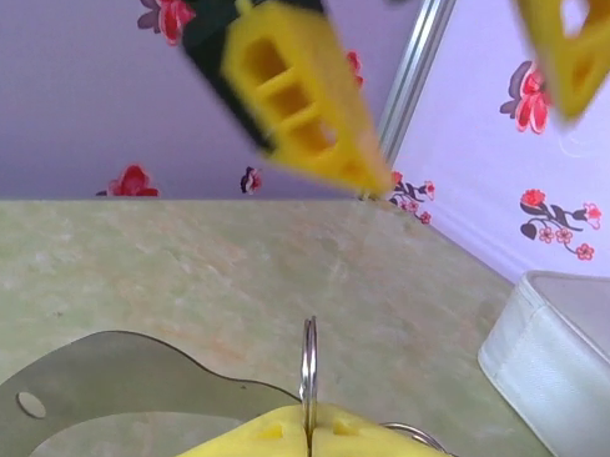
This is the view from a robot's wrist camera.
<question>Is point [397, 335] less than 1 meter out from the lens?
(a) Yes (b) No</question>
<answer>(a)</answer>
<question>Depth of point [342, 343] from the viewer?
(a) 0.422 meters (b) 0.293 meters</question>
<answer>(a)</answer>
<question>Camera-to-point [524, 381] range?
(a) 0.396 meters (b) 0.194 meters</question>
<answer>(a)</answer>
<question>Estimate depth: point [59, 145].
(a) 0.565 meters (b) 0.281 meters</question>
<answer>(a)</answer>
